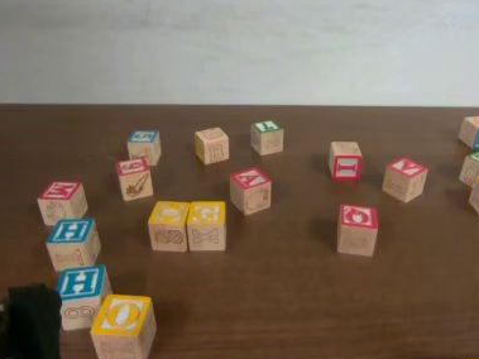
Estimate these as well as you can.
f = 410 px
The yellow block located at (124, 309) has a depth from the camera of 258 millimetres.
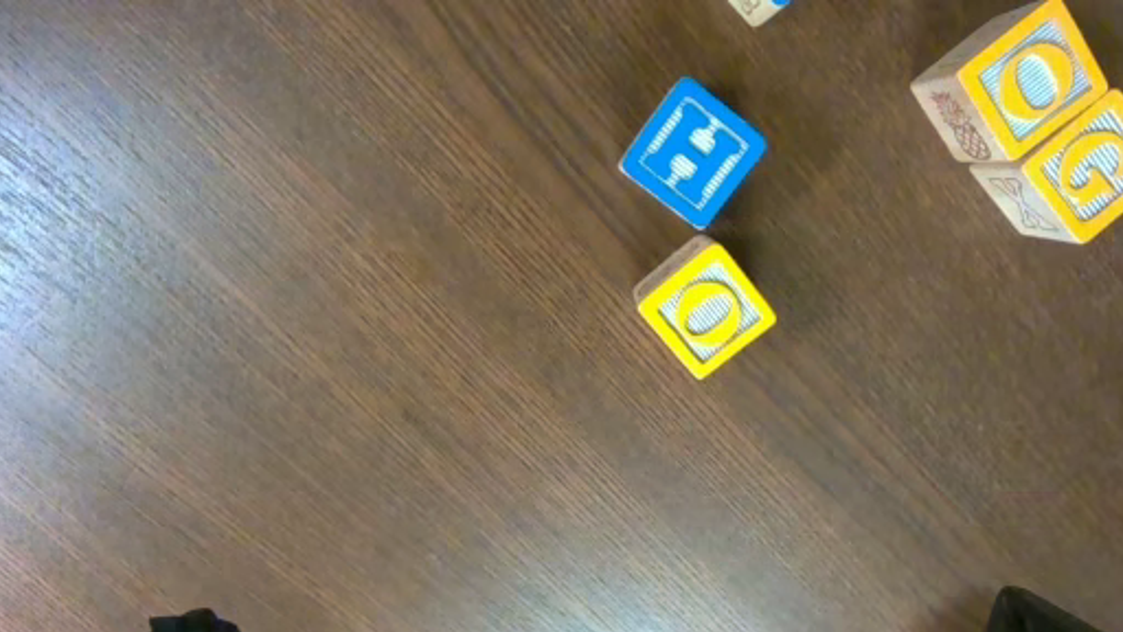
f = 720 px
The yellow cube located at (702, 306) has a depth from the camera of 209 millimetres.
